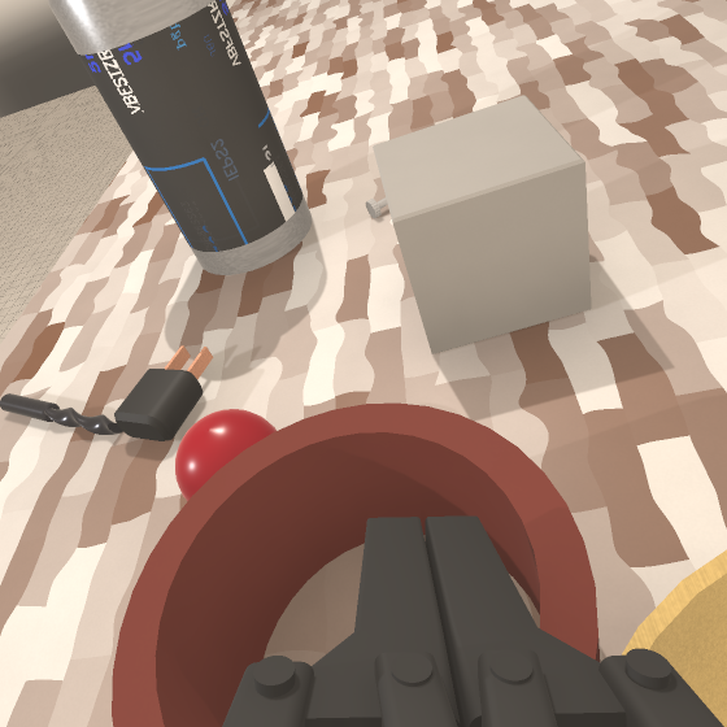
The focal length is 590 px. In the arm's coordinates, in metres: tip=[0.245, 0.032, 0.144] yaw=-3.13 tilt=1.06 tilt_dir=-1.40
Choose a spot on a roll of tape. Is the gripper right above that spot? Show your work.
Roll of tape: pixel (314, 519)
Going straight down, the gripper lands at: (470, 671)
Offset right in the image: about -0.034 m
Offset up in the image: about 0.035 m
Image right, in the arm's axes = (cos(yaw), sin(yaw)) = (cos(-3.13), sin(-3.13)) = (-1.000, -0.012)
Image up, in the arm's axes = (-sin(yaw), cos(yaw)) = (0.012, -1.000)
Move = offset right * image right + offset up * image up = -0.034 * (-1.000, -0.012) + 0.035 * (0.012, -1.000) = (0.034, -0.035) m
New position = tip + move = (0.245, 0.032) + (0.034, -0.035) = (0.279, -0.003) m
Length of the move = sqrt(0.034^2 + (-0.035)^2) = 0.049 m
Lined up (within 0.02 m)? 0.049 >= 0.02, so no
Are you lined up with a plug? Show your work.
Plug: pixel (164, 397)
Going straight down, the gripper lands at: (470, 671)
Offset right in the image: about -0.101 m
Offset up in the image: about 0.105 m
Image right, in the arm's axes = (cos(yaw), sin(yaw)) = (cos(-3.13), sin(-3.13)) = (-1.000, -0.012)
Image up, in the arm's axes = (-sin(yaw), cos(yaw)) = (0.012, -1.000)
Move = offset right * image right + offset up * image up = -0.101 * (-1.000, -0.012) + 0.105 * (0.012, -1.000) = (0.102, -0.104) m
New position = tip + move = (0.245, 0.032) + (0.102, -0.104) = (0.347, -0.072) m
Length of the move = sqrt(0.102^2 + (-0.104)^2) = 0.146 m
Lined up (within 0.02 m)? 0.146 >= 0.02, so no
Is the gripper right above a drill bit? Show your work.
Drill bit: pixel (57, 414)
Going straight down, the gripper lands at: (470, 671)
Offset right in the image: about -0.162 m
Offset up in the image: about 0.121 m
Image right, in the arm's axes = (cos(yaw), sin(yaw)) = (cos(-3.13), sin(-3.13)) = (-1.000, -0.012)
Image up, in the arm's axes = (-sin(yaw), cos(yaw)) = (0.012, -1.000)
Move = offset right * image right + offset up * image up = -0.162 * (-1.000, -0.012) + 0.121 * (0.012, -1.000) = (0.163, -0.119) m
New position = tip + move = (0.245, 0.032) + (0.163, -0.119) = (0.408, -0.087) m
Length of the move = sqrt(0.163^2 + (-0.119)^2) = 0.202 m
Lined up (within 0.02 m)? 0.202 >= 0.02, so no
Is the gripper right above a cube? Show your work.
Cube: pixel (490, 222)
Going straight down, the gripper lands at: (470, 671)
Offset right in the image: about 0.031 m
Offset up in the image: about 0.114 m
Image right, in the arm's axes = (cos(yaw), sin(yaw)) = (cos(-3.13), sin(-3.13)) = (-1.000, -0.012)
Image up, in the arm's axes = (-sin(yaw), cos(yaw)) = (0.012, -1.000)
Move = offset right * image right + offset up * image up = 0.031 * (-1.000, -0.012) + 0.114 * (0.012, -1.000) = (-0.030, -0.114) m
New position = tip + move = (0.245, 0.032) + (-0.030, -0.114) = (0.215, -0.082) m
Length of the move = sqrt((-0.030)^2 + (-0.114)^2) = 0.118 m
Lined up (within 0.02 m)? 0.118 >= 0.02, so no
